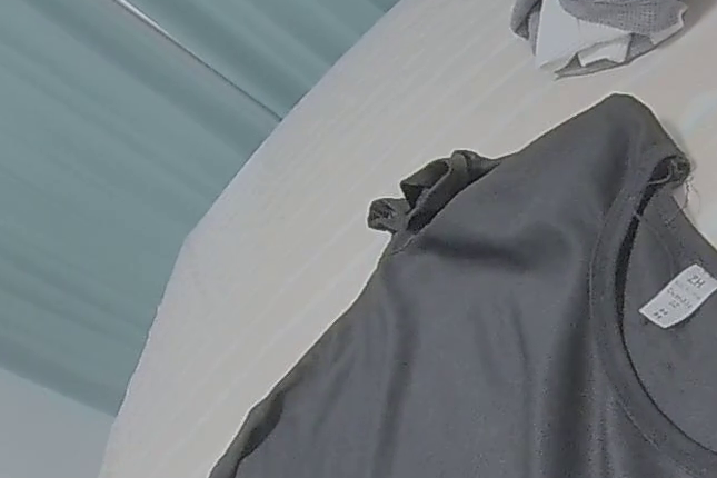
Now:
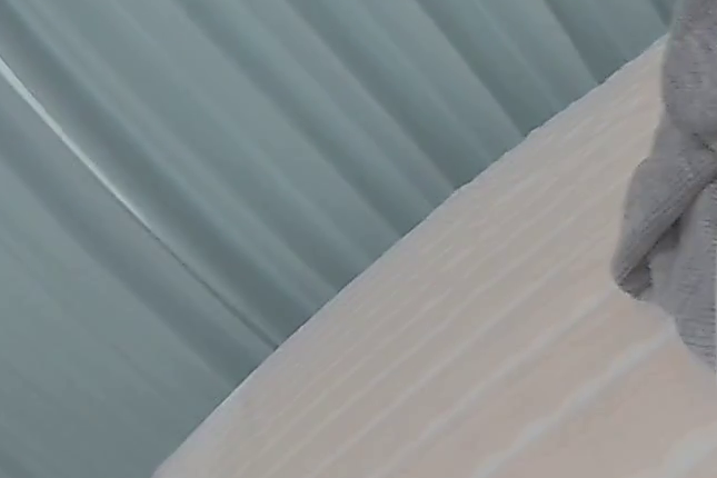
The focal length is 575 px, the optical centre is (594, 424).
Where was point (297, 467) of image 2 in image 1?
[326, 174]
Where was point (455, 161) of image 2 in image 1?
out of view
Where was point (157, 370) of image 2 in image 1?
[171, 156]
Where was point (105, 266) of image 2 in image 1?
[115, 70]
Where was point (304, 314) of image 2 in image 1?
[300, 89]
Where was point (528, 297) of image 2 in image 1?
[472, 45]
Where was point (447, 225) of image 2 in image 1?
[423, 0]
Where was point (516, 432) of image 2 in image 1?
[458, 113]
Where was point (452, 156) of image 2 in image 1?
out of view
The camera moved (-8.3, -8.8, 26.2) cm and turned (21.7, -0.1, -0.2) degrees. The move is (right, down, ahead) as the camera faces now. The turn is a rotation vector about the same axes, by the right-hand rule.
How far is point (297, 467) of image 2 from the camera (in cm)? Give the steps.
Same point in image 1: (326, 174)
Lens distortion: too large to triangulate
Depth by eye ~ 45.7 cm
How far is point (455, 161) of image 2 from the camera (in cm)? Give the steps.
Same point in image 1: out of view, so can't triangulate
Depth by eye ~ 120.6 cm
